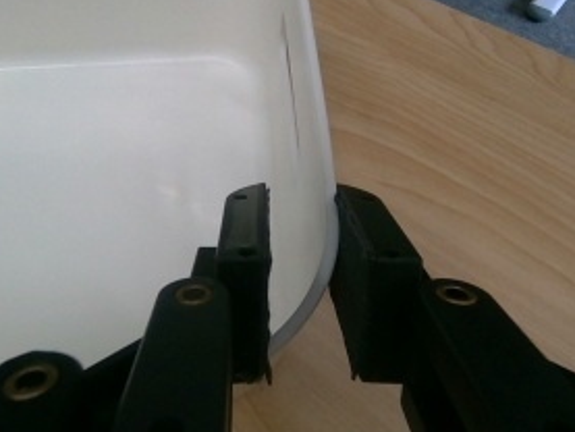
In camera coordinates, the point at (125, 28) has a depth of 229 mm.
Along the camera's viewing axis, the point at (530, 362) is 60 mm out.
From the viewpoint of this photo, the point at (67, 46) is 234 mm away.
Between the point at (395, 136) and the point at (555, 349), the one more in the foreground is the point at (555, 349).
